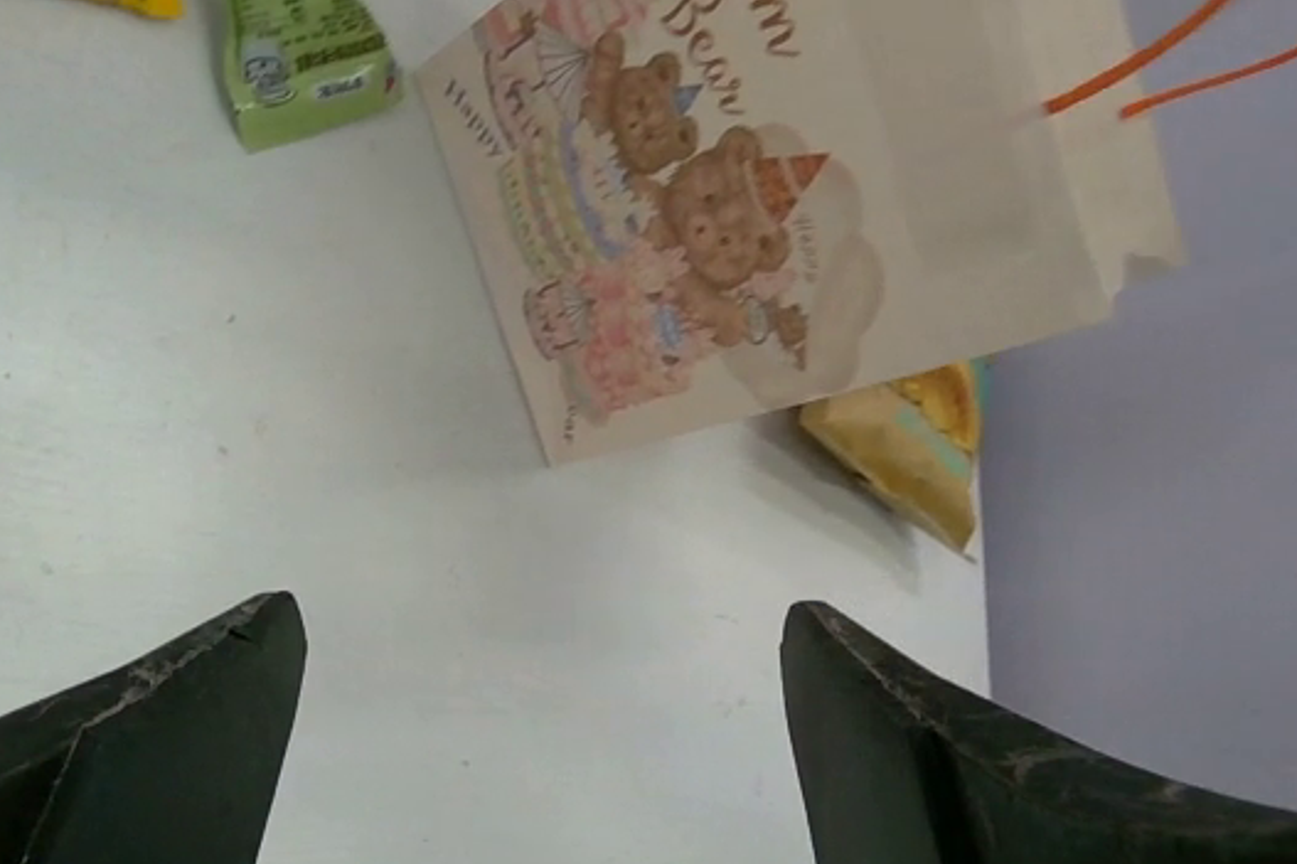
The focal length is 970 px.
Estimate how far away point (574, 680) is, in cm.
49.4
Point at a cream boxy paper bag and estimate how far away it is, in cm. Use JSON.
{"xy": [764, 168], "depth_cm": 37.0}
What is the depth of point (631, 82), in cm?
39.6
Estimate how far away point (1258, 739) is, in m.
0.710
